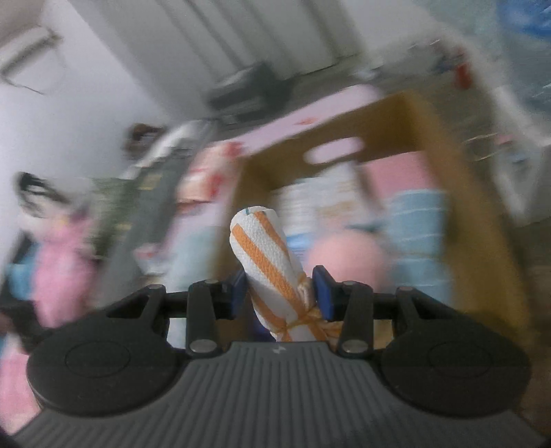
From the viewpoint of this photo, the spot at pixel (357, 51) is 1.8 meters away.
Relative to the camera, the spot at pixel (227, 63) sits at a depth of 2.2 meters.
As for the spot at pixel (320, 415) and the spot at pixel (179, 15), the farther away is the spot at pixel (179, 15).
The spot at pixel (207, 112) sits 2.7 meters from the camera.
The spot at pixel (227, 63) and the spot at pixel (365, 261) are 2.5 meters apart.
